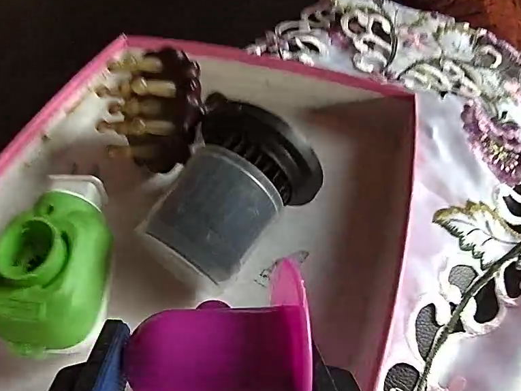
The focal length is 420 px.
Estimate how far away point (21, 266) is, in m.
0.150
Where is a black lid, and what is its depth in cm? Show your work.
Pixel: (238, 127)
Opposite edges: (249, 162), (283, 119)
Span in the image = √((283 - 249)² + (162 - 119)²) = 55 px
Actual span ≈ 2.1 cm
Depth = focal length · actual span / span in the image = 420 · 2.1 / 55 = 16.0 cm
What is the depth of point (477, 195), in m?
0.197
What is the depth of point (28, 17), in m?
0.362
